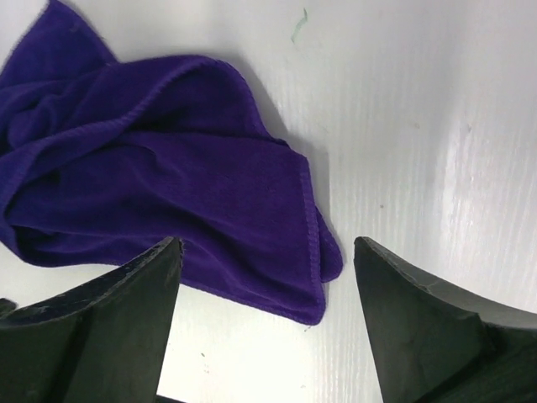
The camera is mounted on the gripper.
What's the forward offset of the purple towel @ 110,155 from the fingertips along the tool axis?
8.5 centimetres
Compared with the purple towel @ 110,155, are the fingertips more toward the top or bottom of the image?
bottom
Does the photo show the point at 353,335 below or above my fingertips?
below
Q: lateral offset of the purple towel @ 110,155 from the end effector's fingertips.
left: 9.9 centimetres
